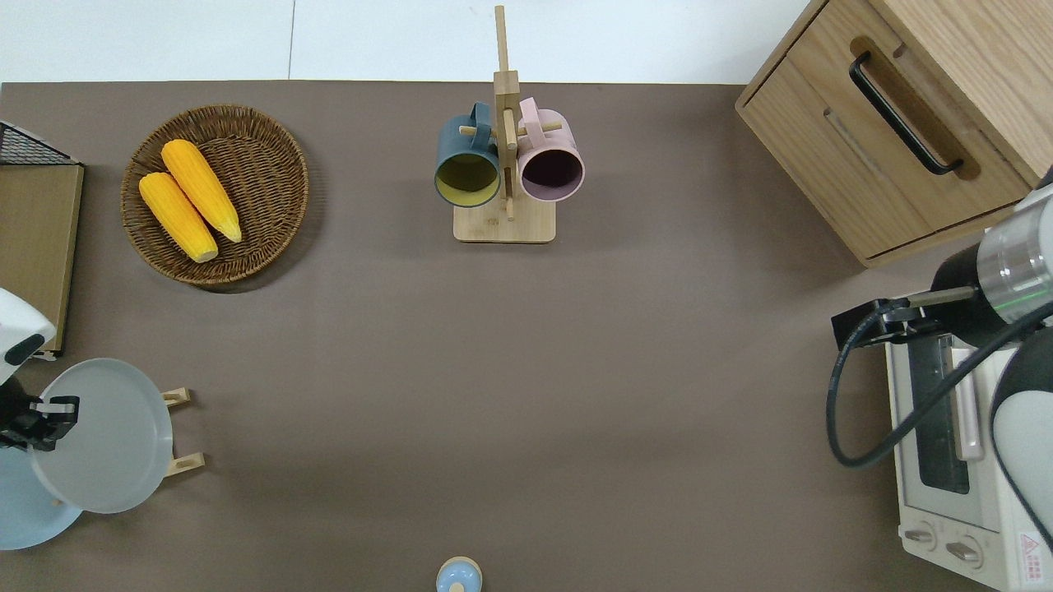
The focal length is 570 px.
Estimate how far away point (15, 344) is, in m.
0.471
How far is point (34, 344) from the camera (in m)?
0.487
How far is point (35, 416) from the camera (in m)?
0.537
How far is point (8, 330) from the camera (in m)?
0.474
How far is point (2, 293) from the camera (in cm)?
49.2
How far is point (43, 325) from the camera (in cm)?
48.9
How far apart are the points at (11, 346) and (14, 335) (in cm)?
1.0
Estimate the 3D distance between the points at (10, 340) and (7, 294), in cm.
5.0
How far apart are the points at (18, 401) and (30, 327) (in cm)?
8.4
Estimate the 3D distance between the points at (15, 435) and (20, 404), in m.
0.047
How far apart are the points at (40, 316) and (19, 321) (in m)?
0.014
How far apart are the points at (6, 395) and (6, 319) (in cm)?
7.2
